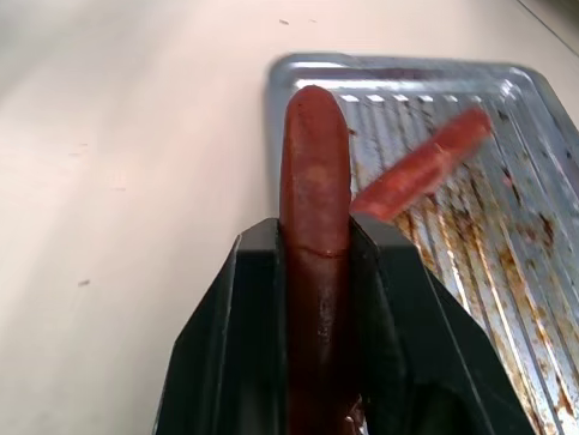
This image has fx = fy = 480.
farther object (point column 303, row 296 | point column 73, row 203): point column 73, row 203
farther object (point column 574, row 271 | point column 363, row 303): point column 574, row 271
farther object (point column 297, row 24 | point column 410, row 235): point column 297, row 24
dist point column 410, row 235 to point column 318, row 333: 119 mm
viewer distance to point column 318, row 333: 80 mm
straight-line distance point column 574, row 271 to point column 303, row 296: 150 mm
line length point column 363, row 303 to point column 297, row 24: 228 mm
